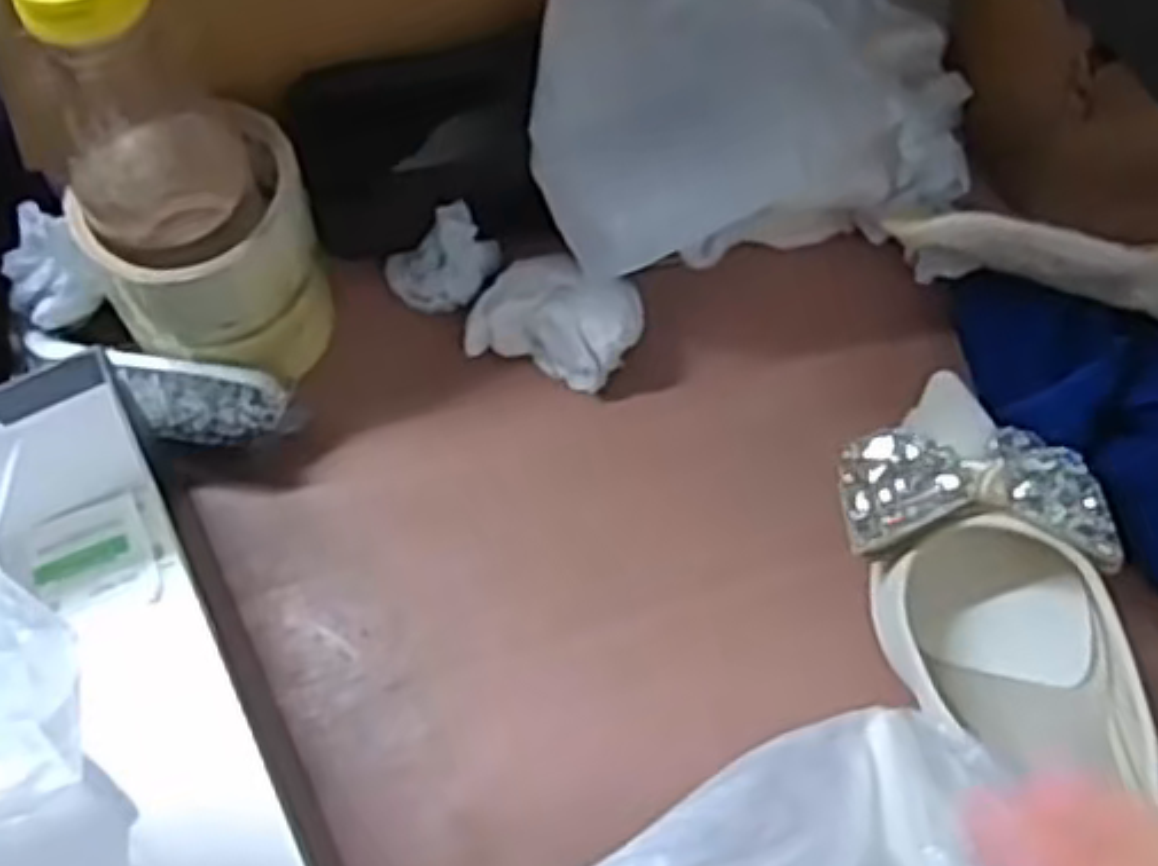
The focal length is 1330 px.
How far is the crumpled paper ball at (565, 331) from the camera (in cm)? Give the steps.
Endpoints: (479, 294), (634, 347)
Actual size ≈ 6.6 cm
Size in pixels = sqrt((634 - 479)^2 + (347 - 294)^2) = 164 px
Distance = focal length * actual size / size in pixels = 1330 * 6.6 / 164 = 53.5 cm
